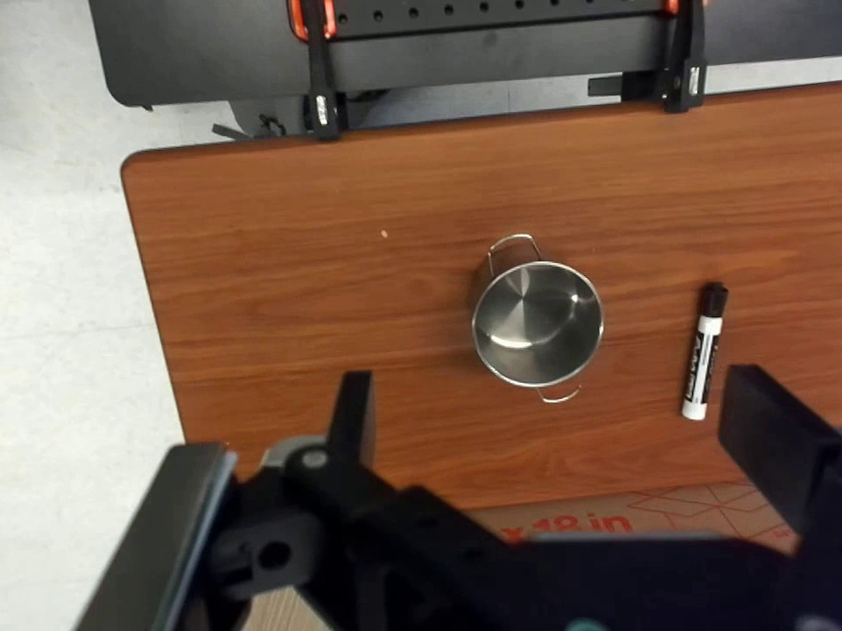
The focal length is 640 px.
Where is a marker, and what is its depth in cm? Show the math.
Pixel: (703, 355)
Endpoints: (692, 420), (716, 282)
Apparent span = √((716 − 692)² + (420 − 282)²) = 140 px
True span ≈ 12.7 cm
Distance = focal length × true span ÷ apparent span = 640 × 12.7 ÷ 140 = 58.1 cm
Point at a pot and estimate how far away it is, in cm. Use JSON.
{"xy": [538, 327], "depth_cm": 54.0}
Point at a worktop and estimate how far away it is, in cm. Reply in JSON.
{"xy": [299, 271], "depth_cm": 51.7}
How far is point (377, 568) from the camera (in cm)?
9.5
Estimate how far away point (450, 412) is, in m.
0.566
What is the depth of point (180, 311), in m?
0.524
